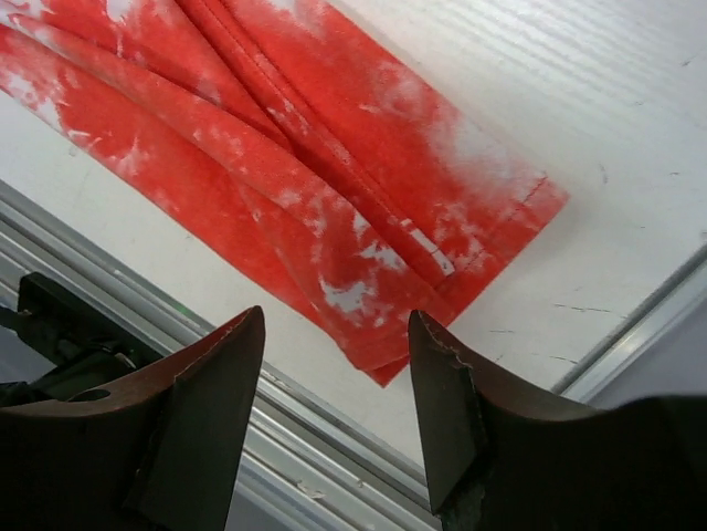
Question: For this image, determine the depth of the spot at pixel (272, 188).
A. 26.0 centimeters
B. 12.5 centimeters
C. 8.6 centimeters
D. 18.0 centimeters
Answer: D

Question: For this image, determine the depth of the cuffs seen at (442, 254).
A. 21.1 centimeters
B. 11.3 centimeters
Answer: A

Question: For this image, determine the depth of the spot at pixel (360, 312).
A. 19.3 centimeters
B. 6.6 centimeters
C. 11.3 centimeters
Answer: A

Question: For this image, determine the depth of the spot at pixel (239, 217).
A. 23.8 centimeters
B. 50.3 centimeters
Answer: A

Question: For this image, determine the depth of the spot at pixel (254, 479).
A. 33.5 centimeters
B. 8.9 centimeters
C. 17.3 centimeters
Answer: A

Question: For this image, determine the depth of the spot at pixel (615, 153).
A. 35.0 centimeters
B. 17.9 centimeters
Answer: B

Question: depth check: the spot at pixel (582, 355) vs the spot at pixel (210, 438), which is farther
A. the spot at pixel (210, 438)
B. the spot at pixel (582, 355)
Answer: B

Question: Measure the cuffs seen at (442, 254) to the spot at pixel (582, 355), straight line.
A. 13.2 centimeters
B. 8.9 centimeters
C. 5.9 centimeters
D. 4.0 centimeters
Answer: B

